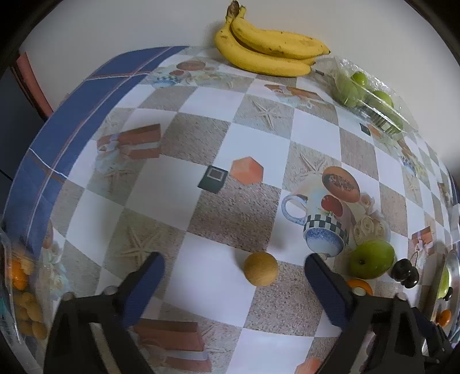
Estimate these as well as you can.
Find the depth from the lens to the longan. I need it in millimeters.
It's about 112 millimeters away.
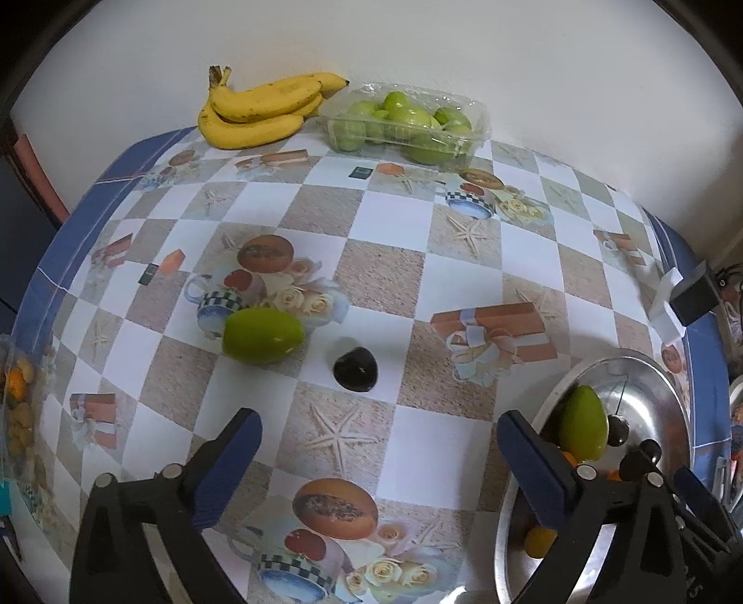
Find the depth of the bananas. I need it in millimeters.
It's about 260 millimeters away.
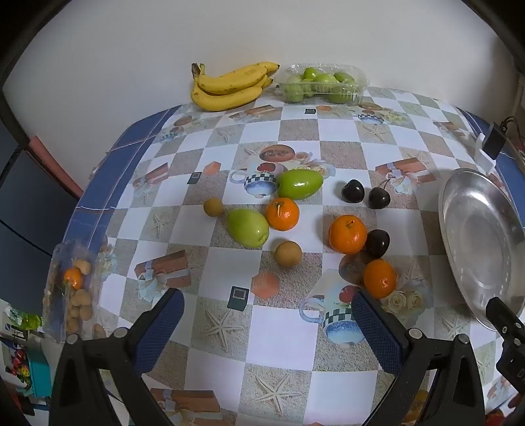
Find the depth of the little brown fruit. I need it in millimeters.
It's about 194 millimeters away.
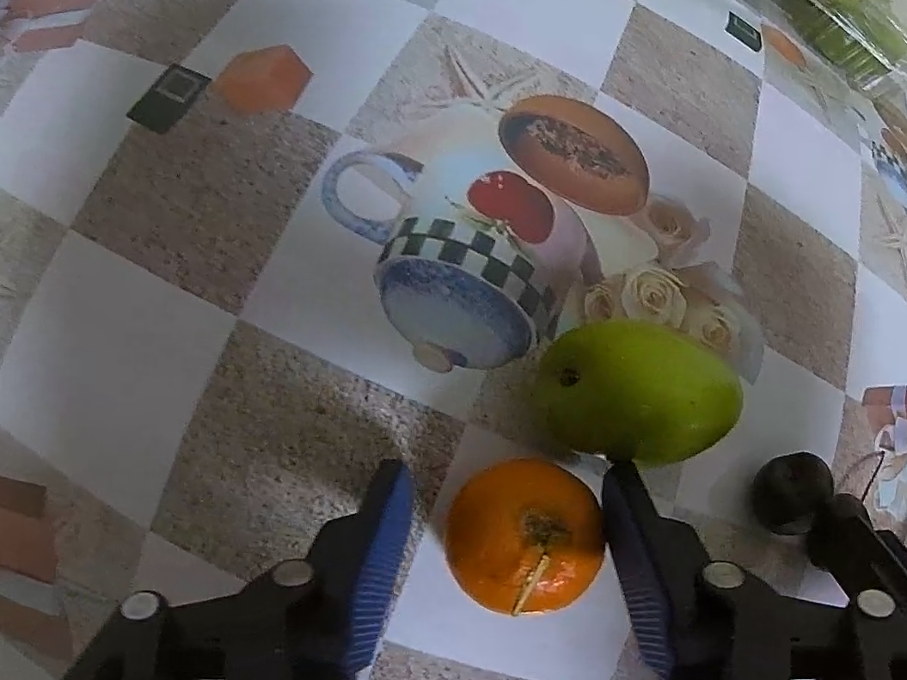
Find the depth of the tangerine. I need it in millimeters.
It's about 101 millimeters away.
